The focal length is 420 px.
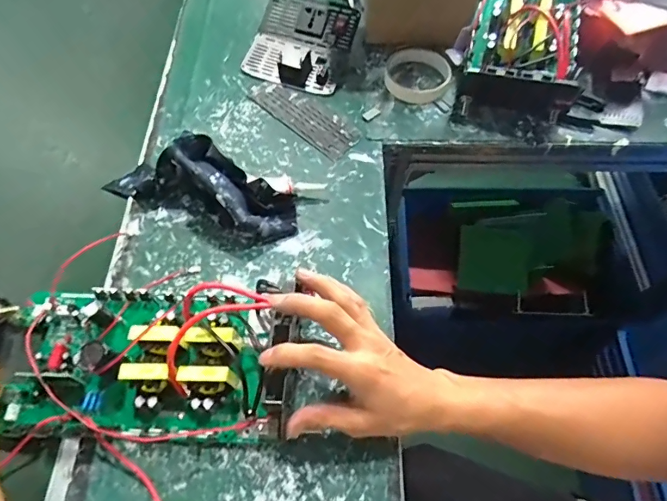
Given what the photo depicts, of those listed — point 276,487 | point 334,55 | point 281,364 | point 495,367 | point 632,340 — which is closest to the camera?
point 281,364

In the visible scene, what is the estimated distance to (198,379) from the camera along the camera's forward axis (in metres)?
0.345

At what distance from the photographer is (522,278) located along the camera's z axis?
3.495ft

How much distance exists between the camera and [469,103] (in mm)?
529

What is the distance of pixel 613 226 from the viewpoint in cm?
103.4

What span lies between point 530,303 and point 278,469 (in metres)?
0.747

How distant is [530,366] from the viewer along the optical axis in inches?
39.04

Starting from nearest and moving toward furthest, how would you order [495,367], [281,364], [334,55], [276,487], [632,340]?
[281,364] < [276,487] < [334,55] < [632,340] < [495,367]

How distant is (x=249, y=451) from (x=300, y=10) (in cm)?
55.7

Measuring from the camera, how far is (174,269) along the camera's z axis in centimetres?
43.5

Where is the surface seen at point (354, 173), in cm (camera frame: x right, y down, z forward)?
(2.5, -9.0, 49.7)

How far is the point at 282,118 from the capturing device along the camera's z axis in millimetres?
534

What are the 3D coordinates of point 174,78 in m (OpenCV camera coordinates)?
(-0.211, -0.227, 0.561)

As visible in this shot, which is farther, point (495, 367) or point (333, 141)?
point (495, 367)

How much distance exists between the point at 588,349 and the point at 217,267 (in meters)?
0.858

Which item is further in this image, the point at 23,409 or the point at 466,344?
the point at 466,344

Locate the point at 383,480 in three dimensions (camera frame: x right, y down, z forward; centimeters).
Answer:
(4.1, 19.1, 35.3)

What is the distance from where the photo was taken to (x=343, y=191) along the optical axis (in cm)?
48.5

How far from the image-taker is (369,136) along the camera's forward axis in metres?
0.524

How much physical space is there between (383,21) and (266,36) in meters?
0.245

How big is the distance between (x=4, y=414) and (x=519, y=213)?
1.046 m

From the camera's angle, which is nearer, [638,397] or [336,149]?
[638,397]

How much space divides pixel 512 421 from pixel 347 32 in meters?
0.511
